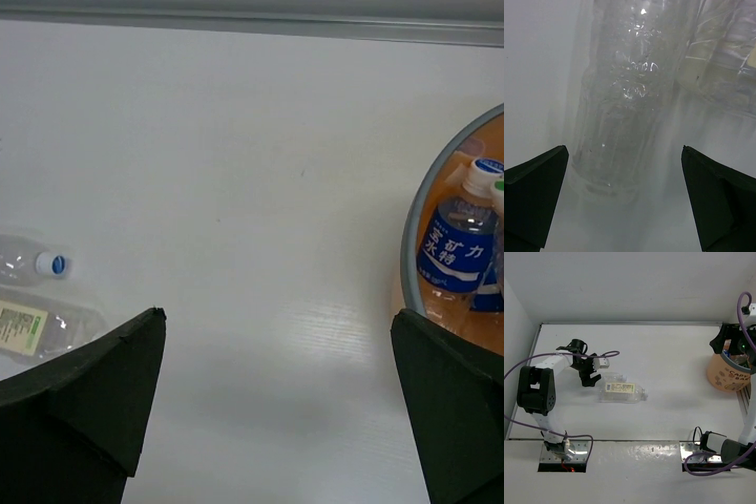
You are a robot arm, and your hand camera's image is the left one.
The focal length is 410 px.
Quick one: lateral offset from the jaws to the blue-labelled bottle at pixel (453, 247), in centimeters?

From here, 14.9 centimeters right.

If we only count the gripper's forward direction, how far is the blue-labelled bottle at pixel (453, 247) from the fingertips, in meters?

About 0.157 meters.

